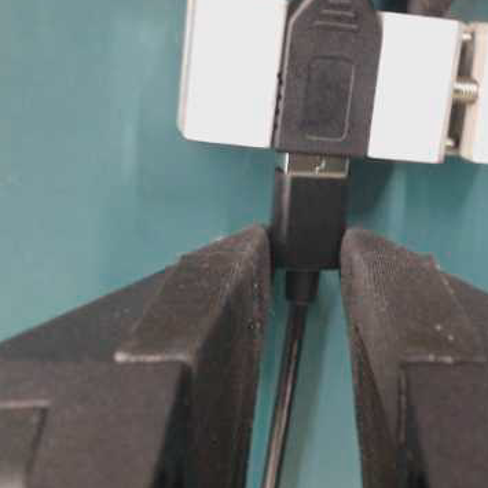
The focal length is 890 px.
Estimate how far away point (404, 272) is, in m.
0.12
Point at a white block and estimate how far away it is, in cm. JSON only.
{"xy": [421, 44], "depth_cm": 15.9}
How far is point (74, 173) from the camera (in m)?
0.16
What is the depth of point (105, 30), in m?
0.16
